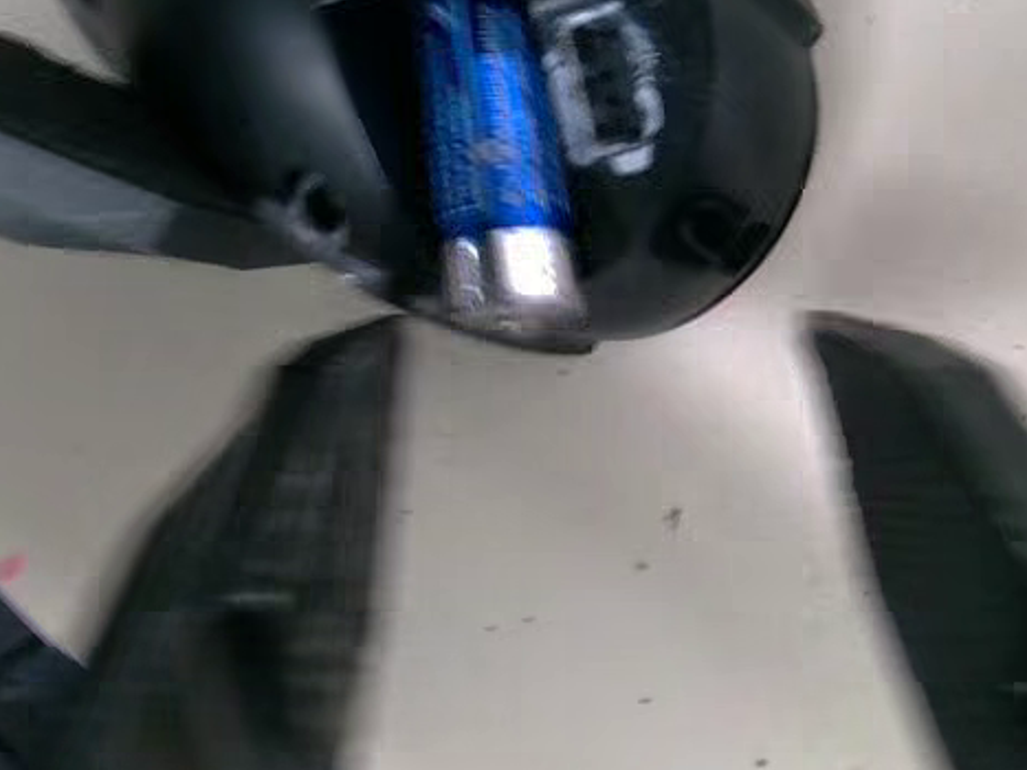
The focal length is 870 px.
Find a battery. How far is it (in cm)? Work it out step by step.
Location: (504, 218)
Endpoints: (430, 158), (557, 141)
Size in pixels = √((557 − 430)² + (158 − 141)²) = 128 px
Real size ≈ 1.4 cm
Depth = focal length × real size ÷ size in pixels = 870 × 1.4 ÷ 128 = 9.5 cm
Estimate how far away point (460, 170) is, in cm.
9.3
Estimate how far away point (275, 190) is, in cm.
9.5
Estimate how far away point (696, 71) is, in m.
0.088
